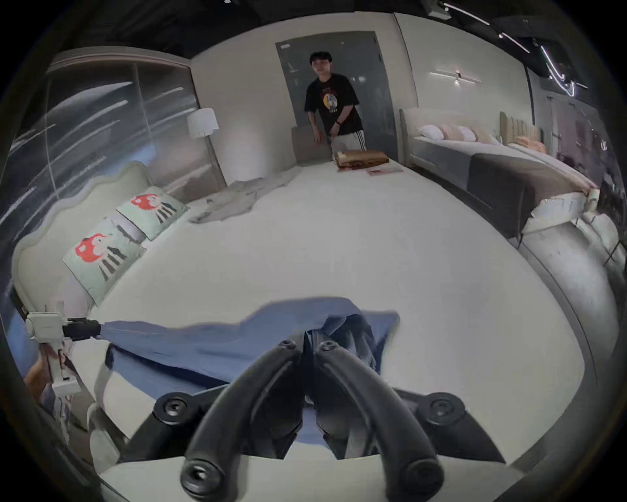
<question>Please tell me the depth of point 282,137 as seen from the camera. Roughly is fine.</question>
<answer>237 cm.</answer>
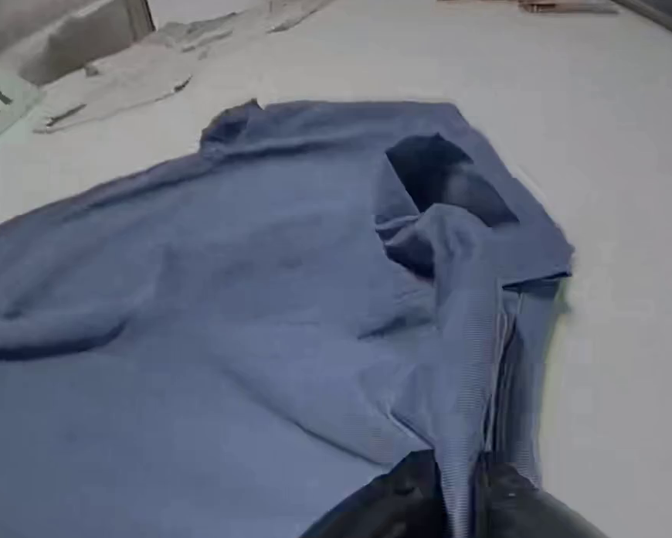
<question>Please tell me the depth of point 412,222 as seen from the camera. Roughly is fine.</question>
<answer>21 cm.</answer>
